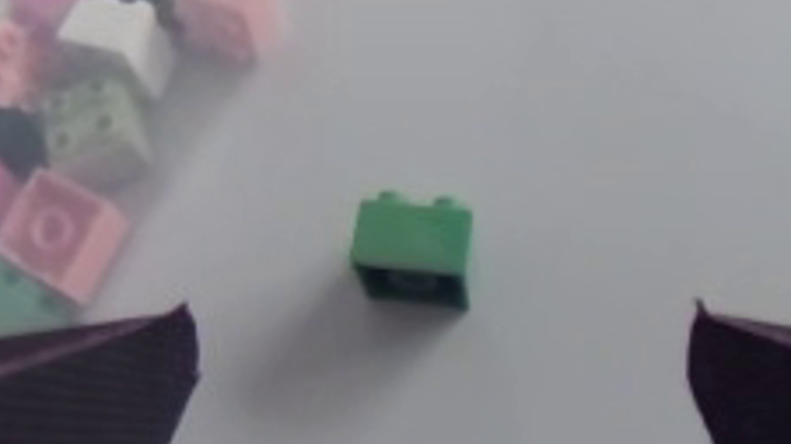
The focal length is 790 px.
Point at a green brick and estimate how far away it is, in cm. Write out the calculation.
Position in the image: (414, 235)
Edges: (351, 245), (467, 253)
Apparent span = sqrt((467 - 351)^2 + (253 - 245)^2) = 116 px
Real span: about 3.1 cm
Distance from the camera = focal length * real span / apparent span = 790 * 3.1 / 116 = 21.1 cm
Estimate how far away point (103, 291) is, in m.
0.239
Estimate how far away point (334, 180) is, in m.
0.256
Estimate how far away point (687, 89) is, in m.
0.264
